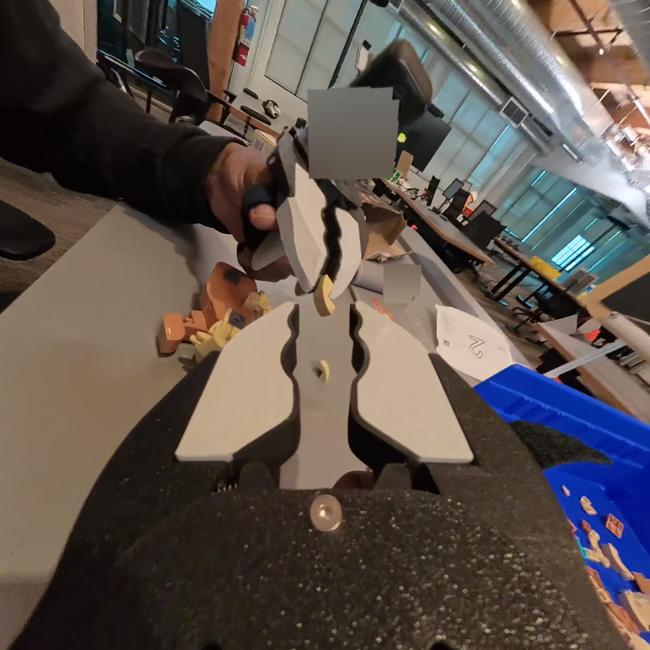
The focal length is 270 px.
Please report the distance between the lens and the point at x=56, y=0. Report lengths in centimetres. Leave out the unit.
230.0
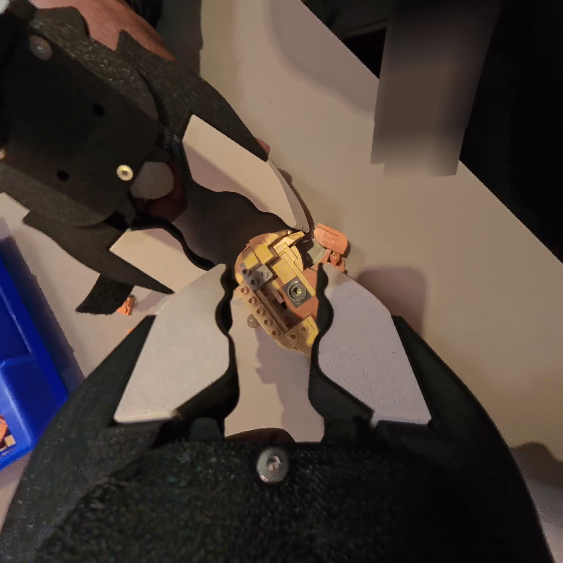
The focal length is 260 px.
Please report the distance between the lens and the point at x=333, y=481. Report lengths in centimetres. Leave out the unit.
4.6
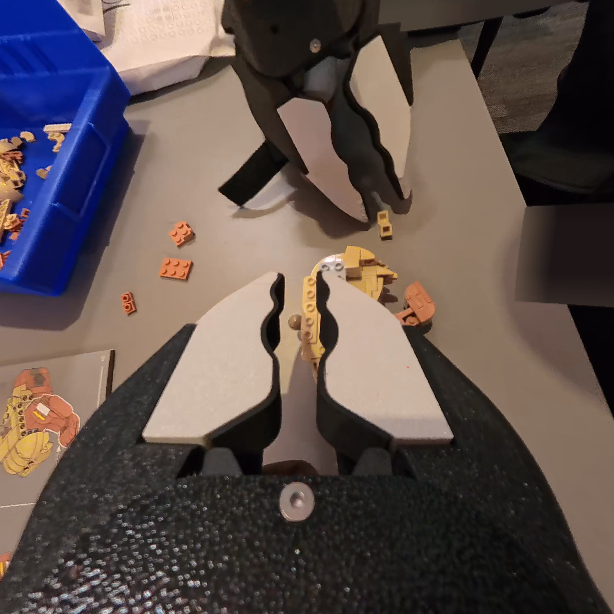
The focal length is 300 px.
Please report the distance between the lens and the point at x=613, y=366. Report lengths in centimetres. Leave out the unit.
22.8
